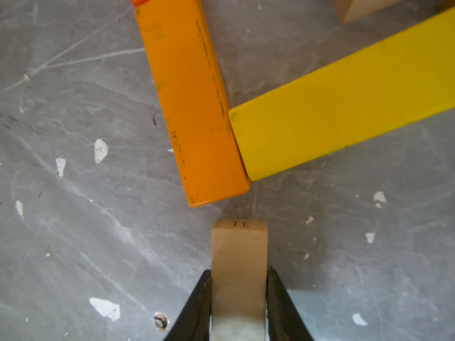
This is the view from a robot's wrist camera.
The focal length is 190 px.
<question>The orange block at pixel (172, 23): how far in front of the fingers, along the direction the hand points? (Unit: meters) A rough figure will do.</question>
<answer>Estimated 0.04 meters.</answer>
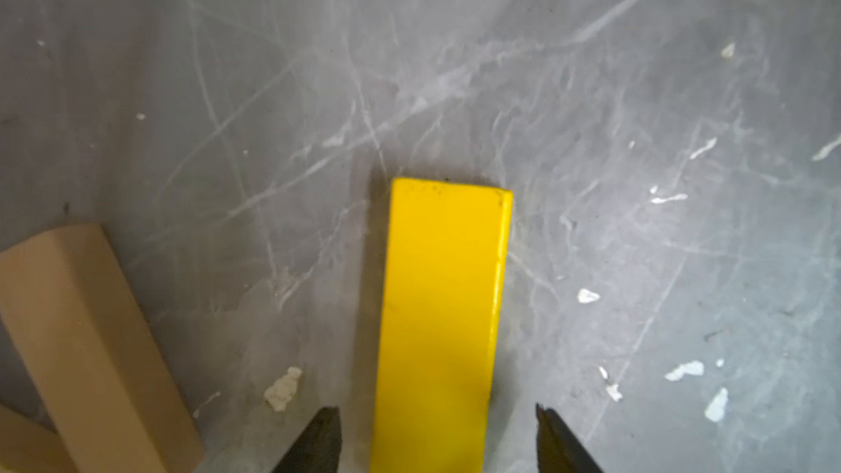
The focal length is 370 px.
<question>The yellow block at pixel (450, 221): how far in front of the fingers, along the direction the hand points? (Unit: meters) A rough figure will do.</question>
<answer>Estimated 0.02 meters.</answer>
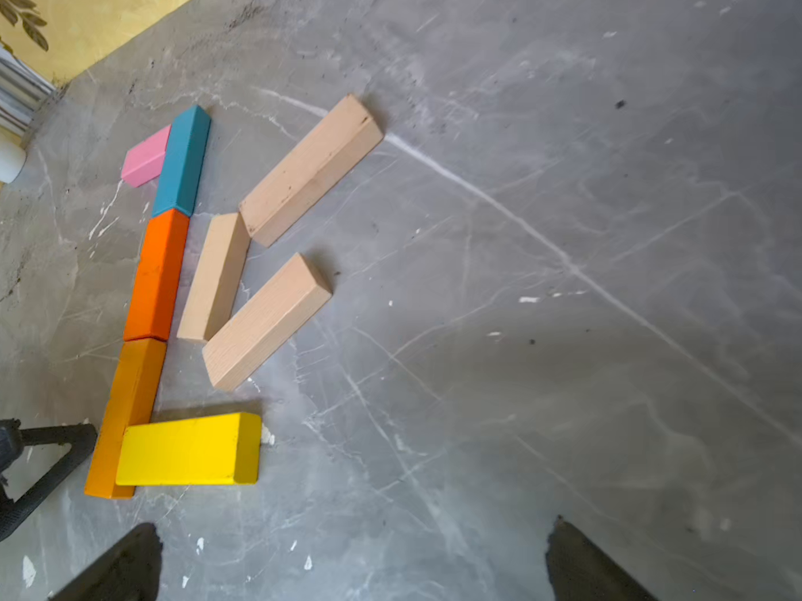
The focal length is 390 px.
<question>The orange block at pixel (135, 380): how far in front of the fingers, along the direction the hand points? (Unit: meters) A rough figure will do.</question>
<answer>Estimated 0.13 meters.</answer>
